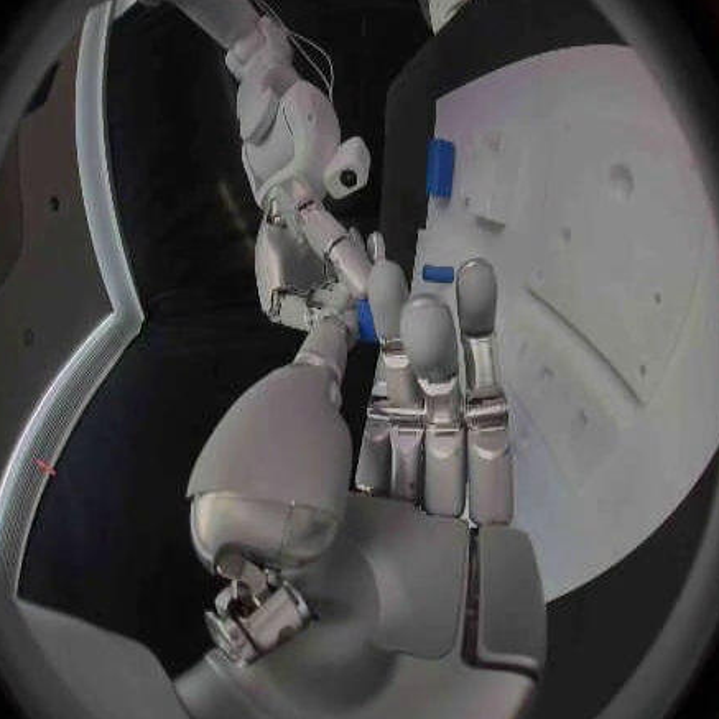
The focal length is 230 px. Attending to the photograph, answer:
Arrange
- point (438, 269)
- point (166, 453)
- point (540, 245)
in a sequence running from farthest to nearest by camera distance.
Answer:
point (166, 453) → point (438, 269) → point (540, 245)

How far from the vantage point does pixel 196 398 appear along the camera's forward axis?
0.976 metres

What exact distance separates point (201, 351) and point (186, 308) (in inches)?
21.46

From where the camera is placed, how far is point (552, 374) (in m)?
0.129

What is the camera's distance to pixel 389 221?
0.592 metres

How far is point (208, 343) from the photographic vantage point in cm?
129.9

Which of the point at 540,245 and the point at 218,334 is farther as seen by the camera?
the point at 218,334

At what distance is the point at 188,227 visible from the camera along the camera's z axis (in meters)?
1.049

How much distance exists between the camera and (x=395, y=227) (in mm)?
533

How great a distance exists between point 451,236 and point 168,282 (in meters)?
1.972

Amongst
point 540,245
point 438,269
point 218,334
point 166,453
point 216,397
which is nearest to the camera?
point 540,245

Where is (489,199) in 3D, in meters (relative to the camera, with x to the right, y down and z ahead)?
(0.114, -0.111, 0.159)

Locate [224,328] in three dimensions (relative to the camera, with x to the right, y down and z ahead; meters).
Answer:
(-0.951, -0.179, 1.407)

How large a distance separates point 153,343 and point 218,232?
99.0cm

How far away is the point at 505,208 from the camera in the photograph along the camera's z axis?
158mm

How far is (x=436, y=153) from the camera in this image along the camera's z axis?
0.726 ft

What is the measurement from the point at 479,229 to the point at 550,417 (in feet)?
0.535

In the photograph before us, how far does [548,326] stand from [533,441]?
7.4cm

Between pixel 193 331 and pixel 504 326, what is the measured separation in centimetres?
184.4

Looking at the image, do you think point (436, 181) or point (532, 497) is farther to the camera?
point (436, 181)

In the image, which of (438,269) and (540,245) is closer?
(540,245)

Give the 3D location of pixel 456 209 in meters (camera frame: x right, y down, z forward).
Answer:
(0.123, -0.150, 0.245)

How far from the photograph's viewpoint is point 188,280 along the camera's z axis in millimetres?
1310
